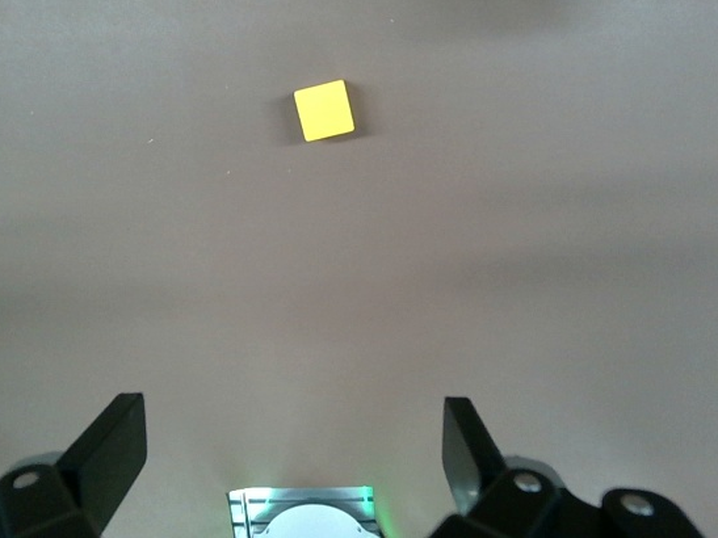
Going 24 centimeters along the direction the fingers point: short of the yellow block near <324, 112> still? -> Yep
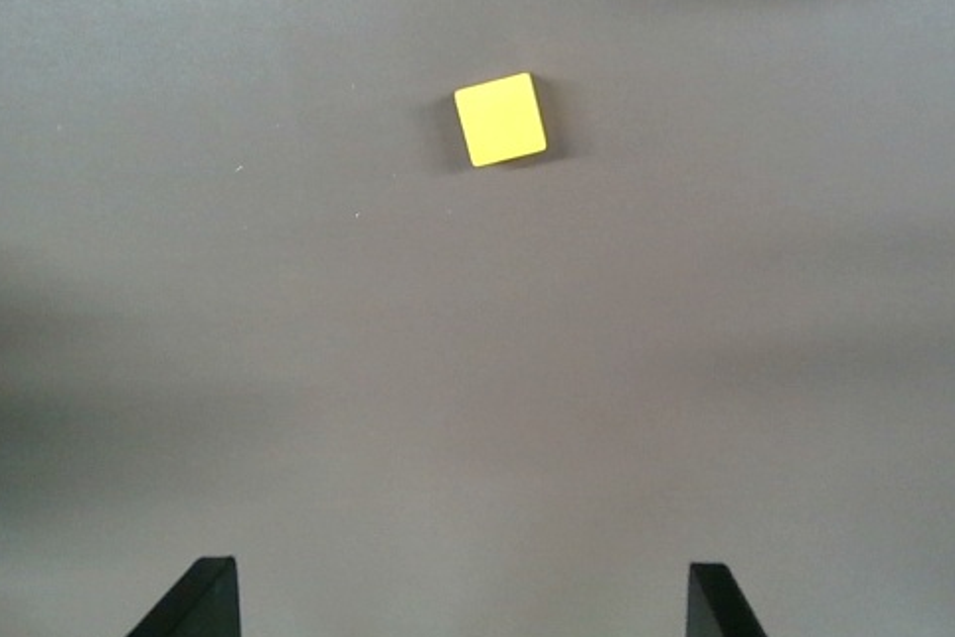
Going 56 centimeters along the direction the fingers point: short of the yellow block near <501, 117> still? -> Nope
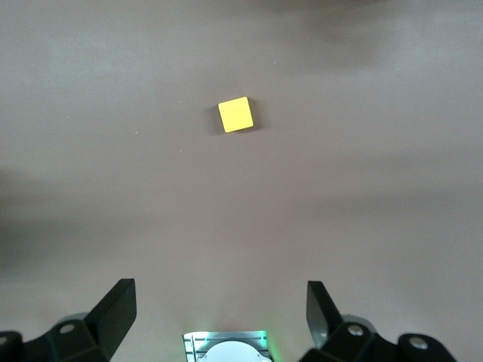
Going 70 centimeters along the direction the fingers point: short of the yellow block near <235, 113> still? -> Nope
